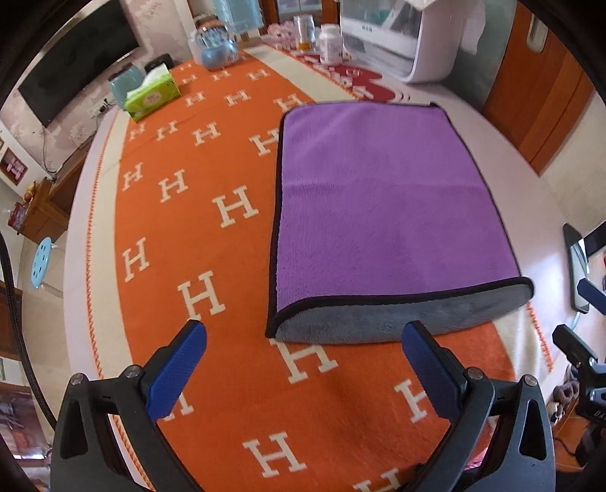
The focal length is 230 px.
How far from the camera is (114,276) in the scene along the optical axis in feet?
0.79

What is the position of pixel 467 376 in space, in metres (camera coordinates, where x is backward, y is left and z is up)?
(-0.062, -0.063, -0.045)

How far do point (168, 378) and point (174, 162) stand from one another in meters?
0.34

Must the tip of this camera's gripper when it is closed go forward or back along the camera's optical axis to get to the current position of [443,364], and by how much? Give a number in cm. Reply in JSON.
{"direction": "back", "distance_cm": 5.8}

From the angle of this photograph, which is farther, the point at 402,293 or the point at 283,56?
the point at 283,56

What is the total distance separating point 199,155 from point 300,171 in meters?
0.17

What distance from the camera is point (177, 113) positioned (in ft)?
1.21

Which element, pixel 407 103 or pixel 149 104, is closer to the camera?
pixel 407 103

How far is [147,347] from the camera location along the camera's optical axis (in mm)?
202

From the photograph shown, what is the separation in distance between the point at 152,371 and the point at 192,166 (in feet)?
0.99

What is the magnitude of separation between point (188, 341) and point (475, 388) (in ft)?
0.39

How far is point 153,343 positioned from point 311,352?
0.17 m

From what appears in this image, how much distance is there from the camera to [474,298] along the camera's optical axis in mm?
179

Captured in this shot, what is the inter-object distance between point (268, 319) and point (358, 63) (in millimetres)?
568

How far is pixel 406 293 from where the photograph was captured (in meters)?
0.20

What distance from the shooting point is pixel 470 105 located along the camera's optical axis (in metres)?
0.32

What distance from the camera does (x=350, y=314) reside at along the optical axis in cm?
18.2

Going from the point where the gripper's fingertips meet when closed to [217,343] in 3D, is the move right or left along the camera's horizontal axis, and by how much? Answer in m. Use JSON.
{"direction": "left", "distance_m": 0.080}

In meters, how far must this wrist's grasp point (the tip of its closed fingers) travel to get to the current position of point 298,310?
0.05

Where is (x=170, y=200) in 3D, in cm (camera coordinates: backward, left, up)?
(-27.3, 17.7, 7.5)

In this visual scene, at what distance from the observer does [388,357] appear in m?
0.18

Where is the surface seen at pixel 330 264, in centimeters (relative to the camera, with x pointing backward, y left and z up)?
(-21.6, -2.7, -0.7)

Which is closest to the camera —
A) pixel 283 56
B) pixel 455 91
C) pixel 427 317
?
pixel 427 317

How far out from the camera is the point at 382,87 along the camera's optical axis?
1.127 ft

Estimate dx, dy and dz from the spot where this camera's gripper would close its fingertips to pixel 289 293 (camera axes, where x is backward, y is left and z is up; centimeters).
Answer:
(-7.9, 1.1, 0.1)

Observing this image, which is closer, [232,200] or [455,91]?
[232,200]

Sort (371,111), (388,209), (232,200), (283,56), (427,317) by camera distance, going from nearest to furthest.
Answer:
(427,317)
(388,209)
(232,200)
(371,111)
(283,56)
